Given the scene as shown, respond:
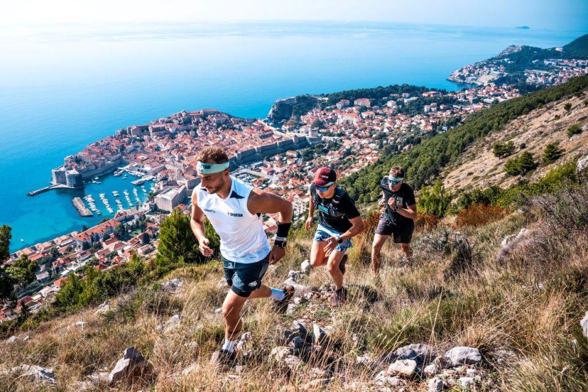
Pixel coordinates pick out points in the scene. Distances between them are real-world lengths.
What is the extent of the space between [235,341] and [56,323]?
393 centimetres

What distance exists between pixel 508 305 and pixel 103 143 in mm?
61889

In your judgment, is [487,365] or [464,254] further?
[464,254]

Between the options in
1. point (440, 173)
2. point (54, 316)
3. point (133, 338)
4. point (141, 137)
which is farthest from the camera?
point (141, 137)

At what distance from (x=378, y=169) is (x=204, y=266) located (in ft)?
95.8

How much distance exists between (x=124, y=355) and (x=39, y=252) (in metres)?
34.0

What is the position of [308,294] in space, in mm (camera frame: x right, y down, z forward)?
(130, 888, 2900)

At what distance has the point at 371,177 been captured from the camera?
1218 inches

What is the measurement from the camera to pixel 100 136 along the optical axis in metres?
60.8

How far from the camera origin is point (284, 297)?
2.69 meters

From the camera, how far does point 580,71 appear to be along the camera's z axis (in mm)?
79625

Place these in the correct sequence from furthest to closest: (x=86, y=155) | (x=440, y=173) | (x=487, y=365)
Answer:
(x=86, y=155) > (x=440, y=173) > (x=487, y=365)

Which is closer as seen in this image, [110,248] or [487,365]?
[487,365]

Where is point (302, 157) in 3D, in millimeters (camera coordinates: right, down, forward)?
(1465, -6414, 52938)

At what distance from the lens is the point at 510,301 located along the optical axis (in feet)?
5.79

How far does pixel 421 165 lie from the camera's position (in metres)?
28.5

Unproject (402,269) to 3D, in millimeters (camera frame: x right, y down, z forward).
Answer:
(1092, 735, 3225)

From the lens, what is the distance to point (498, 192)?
1173 centimetres

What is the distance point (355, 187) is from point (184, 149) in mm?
37442

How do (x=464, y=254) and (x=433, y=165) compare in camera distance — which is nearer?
(x=464, y=254)

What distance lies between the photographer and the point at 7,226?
7.87 metres

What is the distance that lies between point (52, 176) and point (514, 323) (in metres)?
55.7

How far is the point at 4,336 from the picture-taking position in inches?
184
